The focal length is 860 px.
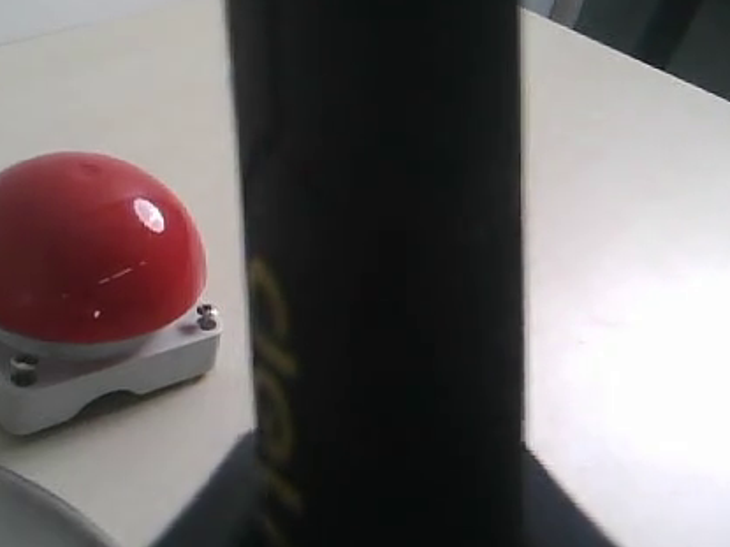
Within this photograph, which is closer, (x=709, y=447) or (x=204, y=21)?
(x=709, y=447)

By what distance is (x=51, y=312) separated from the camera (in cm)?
28.9

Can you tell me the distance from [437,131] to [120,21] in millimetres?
562

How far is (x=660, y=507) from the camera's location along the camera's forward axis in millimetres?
350

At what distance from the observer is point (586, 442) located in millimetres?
369

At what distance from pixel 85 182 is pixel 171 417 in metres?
0.092

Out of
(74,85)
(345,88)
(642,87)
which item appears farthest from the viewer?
(642,87)

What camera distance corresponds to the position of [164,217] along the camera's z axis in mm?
315

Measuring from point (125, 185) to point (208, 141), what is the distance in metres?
0.181

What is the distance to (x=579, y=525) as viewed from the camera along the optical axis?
0.297 feet

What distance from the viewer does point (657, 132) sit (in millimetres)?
644

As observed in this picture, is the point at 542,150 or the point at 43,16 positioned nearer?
the point at 43,16

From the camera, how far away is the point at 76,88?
0.498 m

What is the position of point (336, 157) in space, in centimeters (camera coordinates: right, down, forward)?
(-0.2, -0.9, 6.4)

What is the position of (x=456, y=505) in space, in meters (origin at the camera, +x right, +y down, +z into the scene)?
(0.008, 0.020, 0.075)

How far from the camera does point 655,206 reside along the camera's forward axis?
55.1cm

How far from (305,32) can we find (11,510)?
0.253m

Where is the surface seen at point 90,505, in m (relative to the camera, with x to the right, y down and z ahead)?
(-0.091, 0.077, 0.291)

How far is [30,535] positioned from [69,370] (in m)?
0.055

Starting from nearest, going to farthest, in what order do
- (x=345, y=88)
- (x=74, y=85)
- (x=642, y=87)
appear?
1. (x=345, y=88)
2. (x=74, y=85)
3. (x=642, y=87)

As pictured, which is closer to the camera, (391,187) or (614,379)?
(391,187)

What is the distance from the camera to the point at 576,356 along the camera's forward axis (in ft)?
1.356
